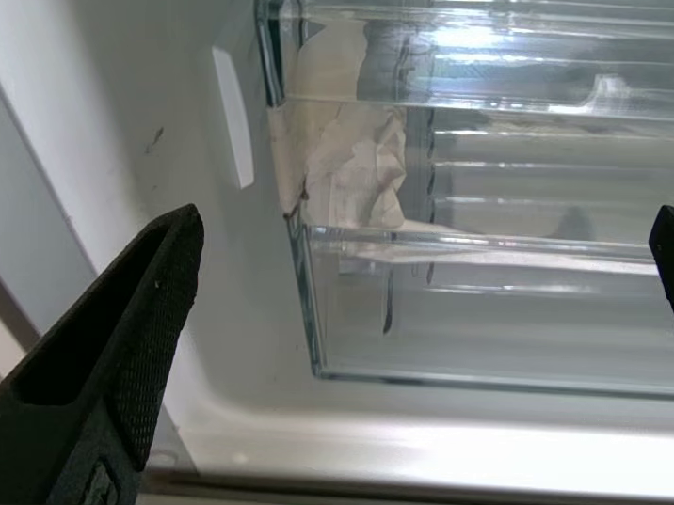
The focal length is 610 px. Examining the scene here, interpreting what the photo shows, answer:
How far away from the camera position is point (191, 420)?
236 millimetres

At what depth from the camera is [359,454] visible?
0.787 ft

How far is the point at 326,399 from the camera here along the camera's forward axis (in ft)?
0.74

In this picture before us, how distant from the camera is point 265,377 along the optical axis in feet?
0.73

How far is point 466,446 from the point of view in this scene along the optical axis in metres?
0.23

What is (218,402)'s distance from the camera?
8.97 inches

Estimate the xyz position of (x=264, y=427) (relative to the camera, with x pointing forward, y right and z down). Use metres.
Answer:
(0.234, -0.026, 0.065)

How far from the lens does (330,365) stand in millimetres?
230

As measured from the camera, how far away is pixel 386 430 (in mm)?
227

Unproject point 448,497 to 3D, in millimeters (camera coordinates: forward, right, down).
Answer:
(256, 47, 102)

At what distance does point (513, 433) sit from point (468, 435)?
0.02 metres

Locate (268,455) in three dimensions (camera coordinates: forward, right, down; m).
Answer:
(0.246, -0.026, 0.080)

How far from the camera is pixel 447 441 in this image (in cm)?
22.8

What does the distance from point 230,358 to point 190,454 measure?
0.06 metres

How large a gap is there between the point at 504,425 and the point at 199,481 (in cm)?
13.0
